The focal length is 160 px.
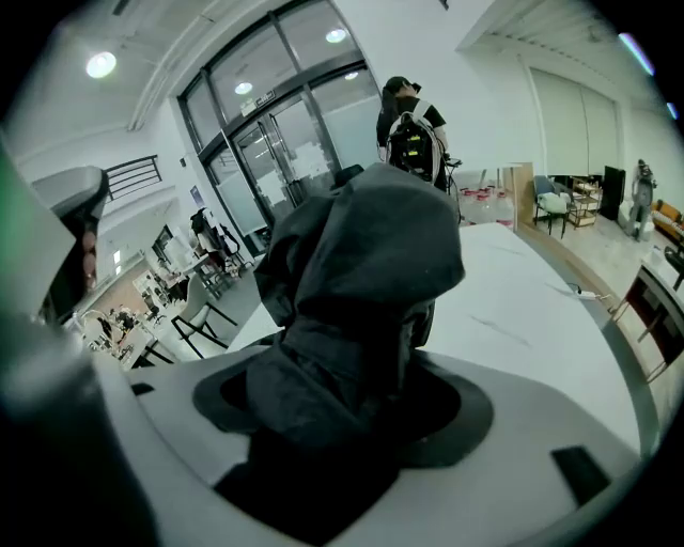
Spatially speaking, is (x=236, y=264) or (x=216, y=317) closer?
(x=216, y=317)

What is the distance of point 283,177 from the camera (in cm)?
248.3

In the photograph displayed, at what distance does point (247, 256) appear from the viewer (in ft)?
11.55

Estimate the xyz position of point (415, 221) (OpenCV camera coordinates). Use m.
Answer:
(0.044, -0.030, 0.089)

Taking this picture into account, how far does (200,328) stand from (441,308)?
1766 mm

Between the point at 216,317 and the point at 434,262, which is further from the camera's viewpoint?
the point at 216,317

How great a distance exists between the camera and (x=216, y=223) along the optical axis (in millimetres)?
2636

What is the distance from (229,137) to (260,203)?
4.697 feet

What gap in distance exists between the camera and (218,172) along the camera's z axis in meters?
2.62

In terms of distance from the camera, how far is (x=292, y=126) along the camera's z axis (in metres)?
1.96

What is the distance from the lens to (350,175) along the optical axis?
172.0 cm

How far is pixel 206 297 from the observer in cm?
130.2

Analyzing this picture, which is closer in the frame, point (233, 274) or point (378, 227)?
point (378, 227)

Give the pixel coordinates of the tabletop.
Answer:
[534, 310]

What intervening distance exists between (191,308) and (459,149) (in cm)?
337.9

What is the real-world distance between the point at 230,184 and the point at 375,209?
3.94 meters

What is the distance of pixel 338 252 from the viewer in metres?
0.09

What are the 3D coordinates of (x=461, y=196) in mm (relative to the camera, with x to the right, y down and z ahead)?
(1330, -834, 1452)
